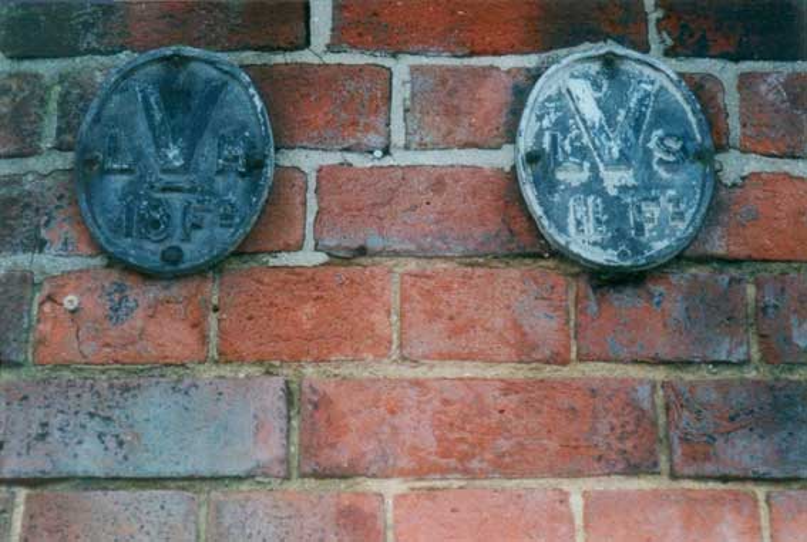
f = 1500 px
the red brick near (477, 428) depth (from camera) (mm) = 927
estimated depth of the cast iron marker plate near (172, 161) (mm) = 957
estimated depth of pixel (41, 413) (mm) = 930
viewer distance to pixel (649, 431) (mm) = 931
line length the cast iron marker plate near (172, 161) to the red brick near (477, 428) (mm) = 257
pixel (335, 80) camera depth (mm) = 982
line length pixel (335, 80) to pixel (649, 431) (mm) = 303
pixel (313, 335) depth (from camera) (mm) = 941
